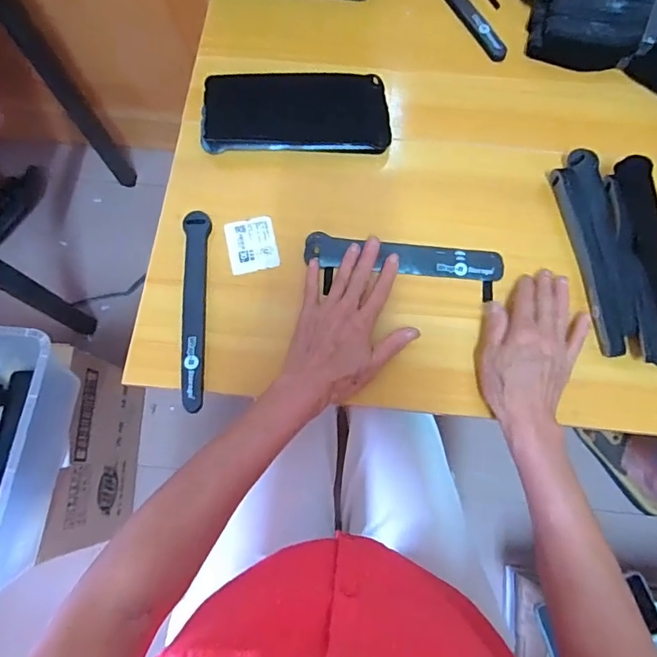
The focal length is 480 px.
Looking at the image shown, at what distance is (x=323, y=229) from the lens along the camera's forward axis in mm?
495

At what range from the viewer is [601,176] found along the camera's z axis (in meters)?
0.50

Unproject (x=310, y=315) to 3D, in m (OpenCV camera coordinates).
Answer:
(-0.017, -0.013, 0.452)

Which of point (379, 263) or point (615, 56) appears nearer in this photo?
point (379, 263)

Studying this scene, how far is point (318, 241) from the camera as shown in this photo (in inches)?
19.50

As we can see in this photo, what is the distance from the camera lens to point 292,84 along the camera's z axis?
516mm

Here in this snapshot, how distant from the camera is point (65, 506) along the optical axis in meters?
0.68

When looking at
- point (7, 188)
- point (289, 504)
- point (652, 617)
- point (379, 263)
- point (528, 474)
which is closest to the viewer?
point (528, 474)

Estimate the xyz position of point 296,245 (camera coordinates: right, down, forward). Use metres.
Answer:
(-0.033, -0.087, 0.494)

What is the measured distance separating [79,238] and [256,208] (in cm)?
70.7

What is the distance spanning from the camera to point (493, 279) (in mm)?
486

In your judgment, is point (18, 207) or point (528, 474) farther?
point (18, 207)

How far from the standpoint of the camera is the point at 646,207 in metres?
0.47

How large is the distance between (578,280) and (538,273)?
0.132ft

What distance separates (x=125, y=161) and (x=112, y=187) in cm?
7.5

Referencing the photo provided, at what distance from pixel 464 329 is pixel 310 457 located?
22.7 cm

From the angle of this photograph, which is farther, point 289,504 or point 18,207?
point 18,207

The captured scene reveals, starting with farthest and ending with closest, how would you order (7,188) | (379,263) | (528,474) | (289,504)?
(7,188) > (289,504) > (379,263) > (528,474)

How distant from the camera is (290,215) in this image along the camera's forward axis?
1.649ft

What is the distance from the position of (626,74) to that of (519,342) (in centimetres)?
38.1

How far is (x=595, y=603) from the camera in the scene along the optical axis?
0.35 metres

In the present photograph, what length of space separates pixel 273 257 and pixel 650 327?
368 millimetres

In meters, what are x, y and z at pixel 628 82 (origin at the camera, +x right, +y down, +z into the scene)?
(0.355, -0.292, 0.551)
